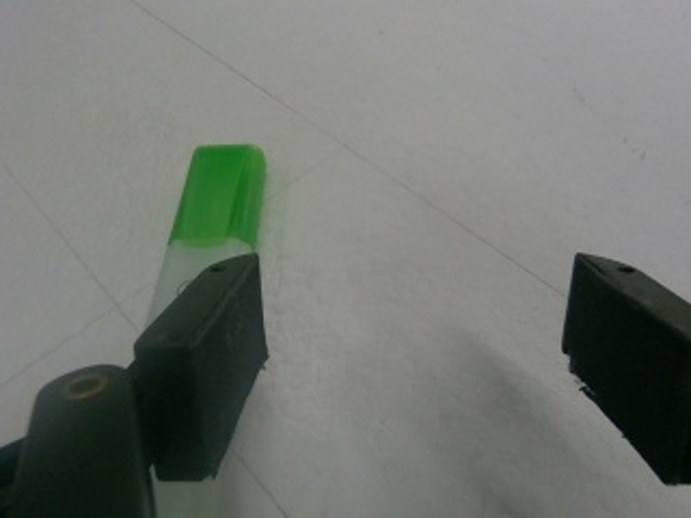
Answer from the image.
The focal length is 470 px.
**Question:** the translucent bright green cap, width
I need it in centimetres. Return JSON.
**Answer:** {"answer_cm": 2.3}

